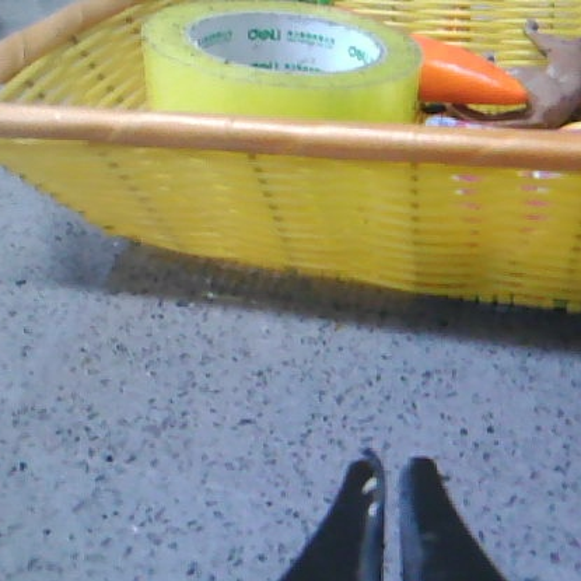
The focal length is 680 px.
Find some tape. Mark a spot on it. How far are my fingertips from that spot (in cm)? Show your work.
Where the fingertips would meet: pixel (390, 507), depth ≈ 11.7 cm
Tape: pixel (261, 42), depth ≈ 31.6 cm
Forward = object depth - fingertip depth = 31.6 - 11.7 = 19.9 cm
Right of the fingertips ≈ -5.8 cm
Down from the fingertips ≈ -16.0 cm
Straight-line distance = √(forward² + right² + down²) = √(19.9² + (-5.8)² + (-16.0)²) = 26.2 cm
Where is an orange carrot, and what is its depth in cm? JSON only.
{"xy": [457, 76], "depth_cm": 32.8}
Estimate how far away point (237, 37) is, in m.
0.308
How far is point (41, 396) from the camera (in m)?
0.199
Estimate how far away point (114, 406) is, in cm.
19.7
